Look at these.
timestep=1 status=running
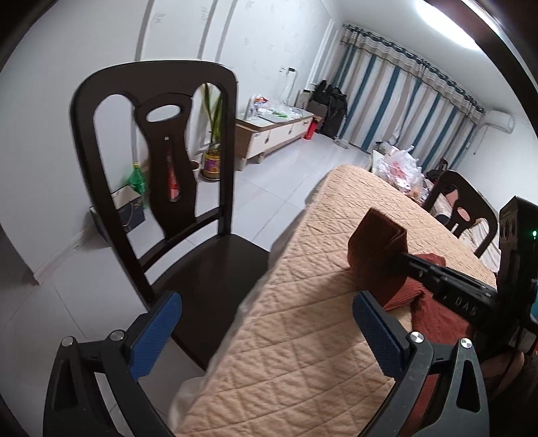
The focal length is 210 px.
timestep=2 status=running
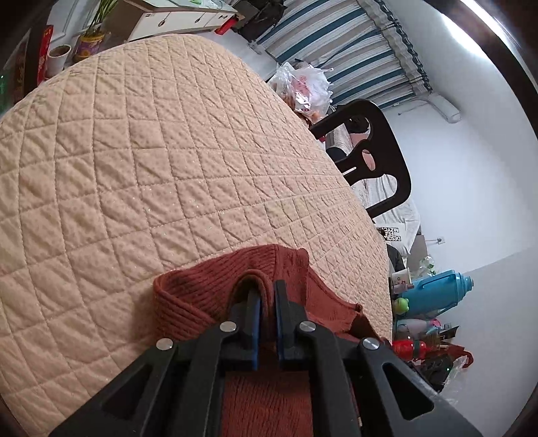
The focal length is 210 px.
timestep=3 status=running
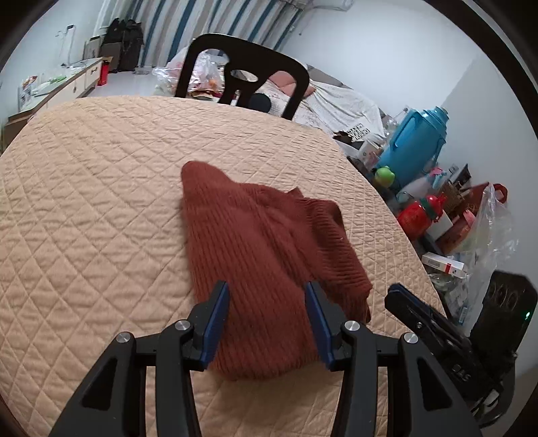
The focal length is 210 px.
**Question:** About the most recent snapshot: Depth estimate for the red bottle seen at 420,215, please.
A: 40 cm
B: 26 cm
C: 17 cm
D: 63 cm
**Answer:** A

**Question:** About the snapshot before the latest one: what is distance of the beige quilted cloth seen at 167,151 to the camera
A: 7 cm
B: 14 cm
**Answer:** B

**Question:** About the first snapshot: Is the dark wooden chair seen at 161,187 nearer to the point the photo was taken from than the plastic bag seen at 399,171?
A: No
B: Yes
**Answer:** B

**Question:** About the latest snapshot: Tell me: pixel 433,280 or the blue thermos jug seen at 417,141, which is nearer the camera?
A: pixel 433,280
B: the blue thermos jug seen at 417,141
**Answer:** A

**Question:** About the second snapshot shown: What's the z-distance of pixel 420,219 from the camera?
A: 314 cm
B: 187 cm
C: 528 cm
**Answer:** B

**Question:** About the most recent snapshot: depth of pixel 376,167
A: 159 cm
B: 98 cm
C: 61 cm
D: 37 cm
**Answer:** C

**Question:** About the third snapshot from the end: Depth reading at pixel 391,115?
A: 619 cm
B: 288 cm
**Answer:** B

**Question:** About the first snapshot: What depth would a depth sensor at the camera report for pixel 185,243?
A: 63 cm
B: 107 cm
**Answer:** B

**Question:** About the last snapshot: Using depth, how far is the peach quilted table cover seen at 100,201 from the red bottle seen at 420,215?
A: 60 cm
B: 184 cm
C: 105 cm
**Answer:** A

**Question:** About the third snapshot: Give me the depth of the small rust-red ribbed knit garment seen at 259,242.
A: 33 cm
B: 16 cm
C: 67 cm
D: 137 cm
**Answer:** B

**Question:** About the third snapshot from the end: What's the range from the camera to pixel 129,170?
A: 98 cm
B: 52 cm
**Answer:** A

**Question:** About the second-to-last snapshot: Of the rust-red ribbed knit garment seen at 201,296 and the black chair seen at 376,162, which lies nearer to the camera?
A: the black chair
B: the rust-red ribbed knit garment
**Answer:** B

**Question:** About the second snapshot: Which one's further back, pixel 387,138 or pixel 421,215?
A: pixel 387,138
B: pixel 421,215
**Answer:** B

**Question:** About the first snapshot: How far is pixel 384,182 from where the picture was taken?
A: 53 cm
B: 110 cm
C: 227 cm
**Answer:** A

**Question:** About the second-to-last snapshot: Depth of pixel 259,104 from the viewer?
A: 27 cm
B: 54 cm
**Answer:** A

